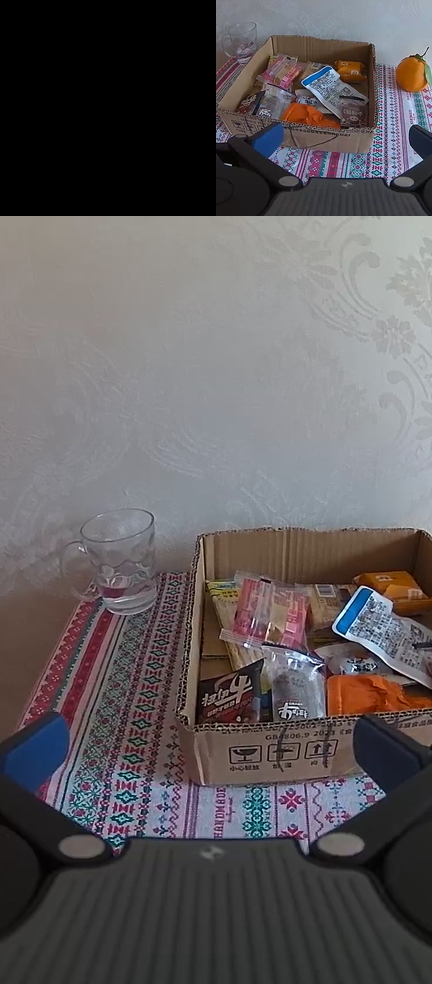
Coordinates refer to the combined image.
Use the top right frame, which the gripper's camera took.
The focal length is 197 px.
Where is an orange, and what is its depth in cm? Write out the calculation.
Pixel: (415, 73)
Opposite edges: (411, 55), (415, 92)
Size in pixels = √((415 - 411)² + (92 - 55)²) = 37 px
True size ≈ 8.4 cm
Depth = focal length · true size / size in pixels = 197 · 8.4 / 37 = 44.7 cm
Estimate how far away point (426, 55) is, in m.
0.489
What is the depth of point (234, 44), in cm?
43.2
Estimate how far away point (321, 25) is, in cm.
47.5
